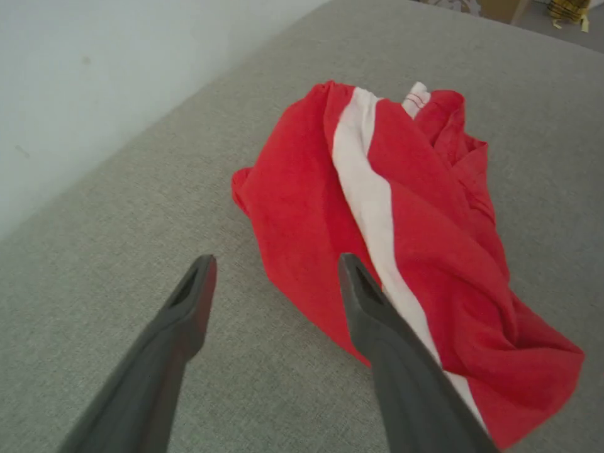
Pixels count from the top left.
Query: Pixel x=143, y=305 or pixel x=469, y=340: which one is nearer the camera?
Result: Pixel x=469, y=340.
Query: does pixel x=280, y=39 sit further than 300 mm away from the lens
(yes/no)
Result: Yes.
Query: Pixel x=206, y=34 is less than 1000 mm from camera, true? (yes/no)
Result: Yes.
